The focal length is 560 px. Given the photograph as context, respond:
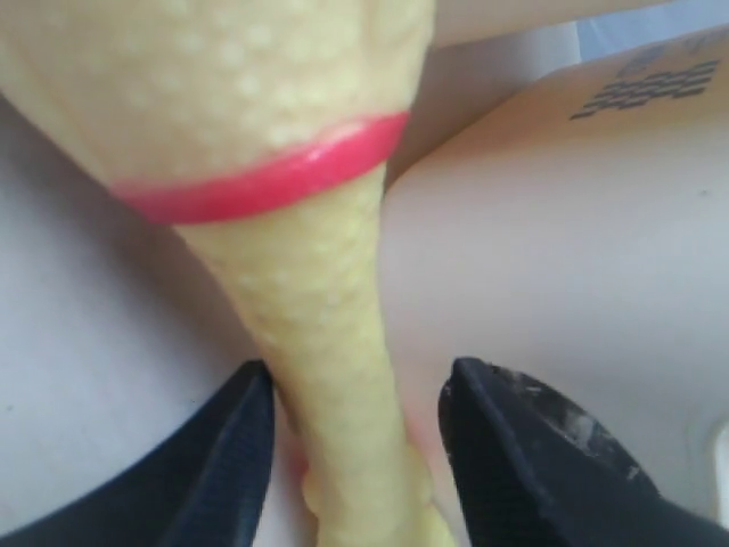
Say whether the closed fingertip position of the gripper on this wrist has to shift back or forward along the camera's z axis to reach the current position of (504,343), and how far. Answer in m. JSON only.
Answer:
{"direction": "forward", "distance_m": 0.019}

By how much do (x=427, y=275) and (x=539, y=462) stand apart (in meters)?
0.077

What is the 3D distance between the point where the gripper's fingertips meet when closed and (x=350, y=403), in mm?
10

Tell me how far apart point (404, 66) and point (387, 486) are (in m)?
0.091

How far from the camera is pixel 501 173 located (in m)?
0.148

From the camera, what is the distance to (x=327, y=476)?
122mm

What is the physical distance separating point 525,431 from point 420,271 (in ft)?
0.229

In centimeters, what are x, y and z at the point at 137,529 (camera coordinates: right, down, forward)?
(-2.5, 3.1, 6.2)

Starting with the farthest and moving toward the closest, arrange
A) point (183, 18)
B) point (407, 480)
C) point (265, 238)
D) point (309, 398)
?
point (407, 480), point (309, 398), point (265, 238), point (183, 18)

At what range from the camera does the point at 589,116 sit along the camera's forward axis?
0.524 ft

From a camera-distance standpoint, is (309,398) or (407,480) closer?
(309,398)

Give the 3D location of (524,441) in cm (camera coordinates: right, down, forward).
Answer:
(2.4, 2.8, 8.3)

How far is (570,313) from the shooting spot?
0.415ft

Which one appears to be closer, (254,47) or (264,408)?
(254,47)

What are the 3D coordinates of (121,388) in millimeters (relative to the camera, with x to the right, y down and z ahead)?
(-49, 28, 114)

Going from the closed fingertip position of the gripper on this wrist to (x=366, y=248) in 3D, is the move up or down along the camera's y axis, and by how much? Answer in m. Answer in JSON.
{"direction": "up", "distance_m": 0.032}

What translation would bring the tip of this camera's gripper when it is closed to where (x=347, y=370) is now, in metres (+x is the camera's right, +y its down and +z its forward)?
(-0.002, -0.009, -0.014)

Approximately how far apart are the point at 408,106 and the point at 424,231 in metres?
0.066

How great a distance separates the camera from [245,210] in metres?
0.080

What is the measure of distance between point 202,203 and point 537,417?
62mm

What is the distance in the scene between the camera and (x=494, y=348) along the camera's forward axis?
0.141 meters

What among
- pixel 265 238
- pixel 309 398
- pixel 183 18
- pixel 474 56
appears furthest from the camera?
pixel 474 56

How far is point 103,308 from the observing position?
0.110m

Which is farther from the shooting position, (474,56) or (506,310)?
(474,56)

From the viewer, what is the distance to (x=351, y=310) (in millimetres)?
100

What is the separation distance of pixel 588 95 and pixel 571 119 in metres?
0.026

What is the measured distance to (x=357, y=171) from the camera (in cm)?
8.4
